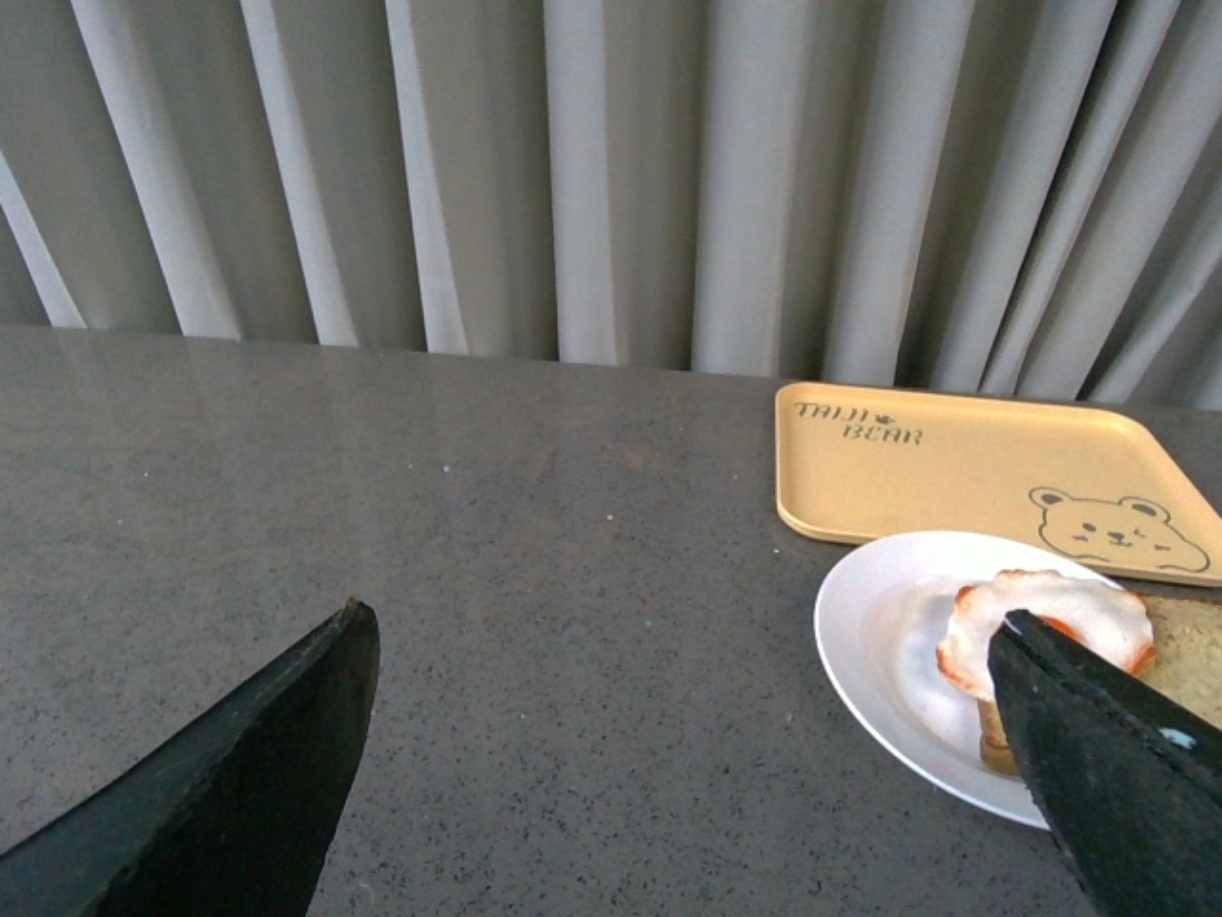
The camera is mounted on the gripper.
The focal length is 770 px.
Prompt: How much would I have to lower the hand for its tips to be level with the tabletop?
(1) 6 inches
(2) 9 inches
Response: 2

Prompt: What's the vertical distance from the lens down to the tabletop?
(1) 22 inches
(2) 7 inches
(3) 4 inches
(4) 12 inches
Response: 4

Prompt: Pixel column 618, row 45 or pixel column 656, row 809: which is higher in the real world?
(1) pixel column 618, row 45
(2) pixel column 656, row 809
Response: 1

